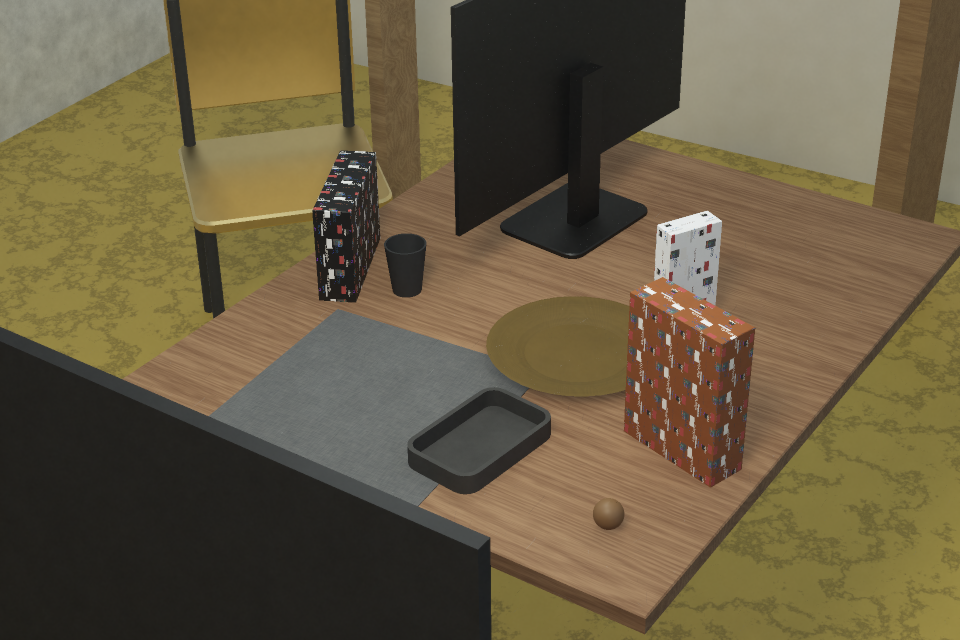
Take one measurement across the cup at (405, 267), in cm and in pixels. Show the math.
Real size: about 10.1 cm
Endpoints: (405, 233), (405, 297)
Apparent size = 297 - 233 = 64 px
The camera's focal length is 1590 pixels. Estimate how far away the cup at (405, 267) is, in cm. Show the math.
Distance = focal length * real size / apparent size = 1590 * 10.1 / 64 = 250.9 cm
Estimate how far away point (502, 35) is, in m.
2.35
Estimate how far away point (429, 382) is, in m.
2.29
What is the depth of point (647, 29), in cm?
265.1
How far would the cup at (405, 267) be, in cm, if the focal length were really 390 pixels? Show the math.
Distance = focal length * real size / apparent size = 390 * 10.1 / 64 = 61.5 cm
